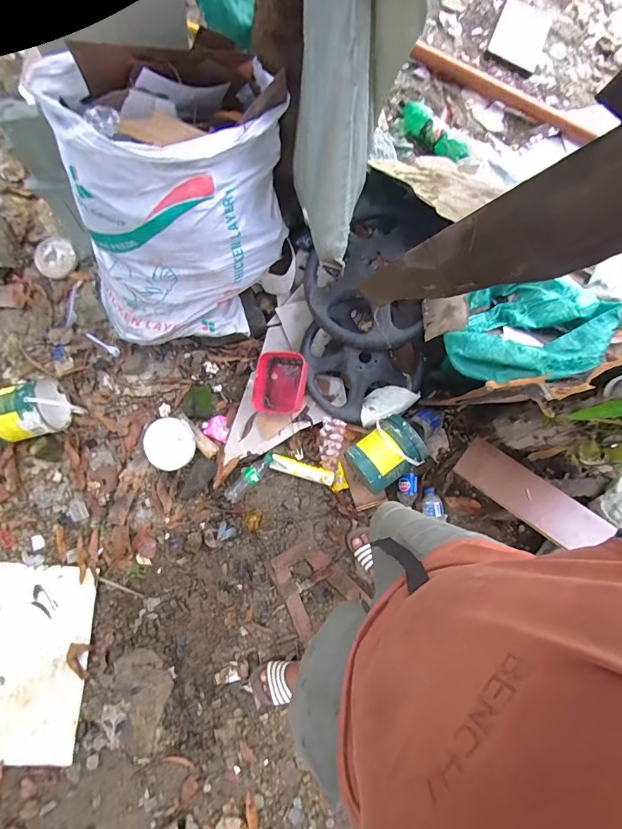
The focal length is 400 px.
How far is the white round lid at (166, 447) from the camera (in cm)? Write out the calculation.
Endpoints: (169, 417), (169, 472)
Real size ≈ 18.6 cm
Size in pixels = 472 - 417 = 55 px
Depth = focal length * real size / size in pixels = 400 * 18.6 / 55 = 135.3 cm
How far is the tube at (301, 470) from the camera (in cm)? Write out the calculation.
Endpoints: (269, 459), (334, 480)
Real size ≈ 23.0 cm
Size in pixels = sqrt((334 - 269)^2 + (480 - 459)^2) = 68 px
Depth = focal length * real size / size in pixels = 400 * 23.0 / 68 = 135.3 cm
